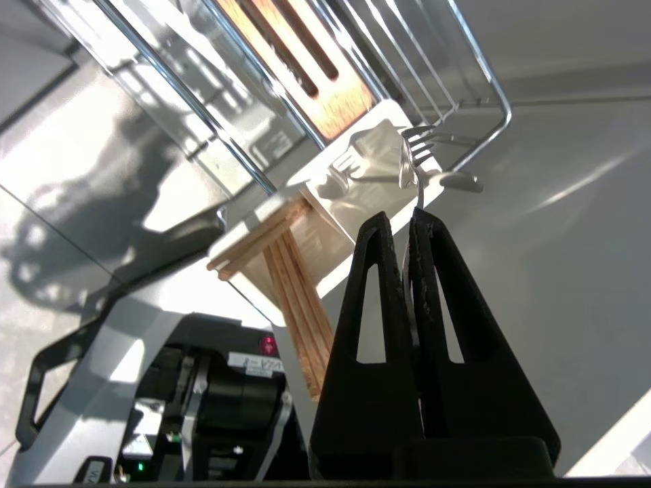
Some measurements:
> Checking: how far is the spot at pixel (x=92, y=209) from my camera right now? Use a full sentence.
The distance between the lens and the spot at pixel (x=92, y=209) is 799 millimeters.
> Can you tell how far the spot at pixel (x=98, y=102) is from the camera? Use a full sentence.
The camera is separated from the spot at pixel (x=98, y=102) by 752 millimeters.
> The spot at pixel (x=220, y=308) — depth? Use a full sentence.
Along the camera's viewing axis, the spot at pixel (x=220, y=308) is 648 millimeters out.
> Tell me the distance from the viewpoint to the spot at pixel (x=96, y=110). Use a full sentence.
Seen from the camera, the spot at pixel (x=96, y=110) lies at a depth of 756 millimeters.
> Find the distance between the spot at pixel (x=92, y=209) and the spot at pixel (x=96, y=110). Use a full sentence.
Between the spot at pixel (x=92, y=209) and the spot at pixel (x=96, y=110), the distance is 165 millimeters.
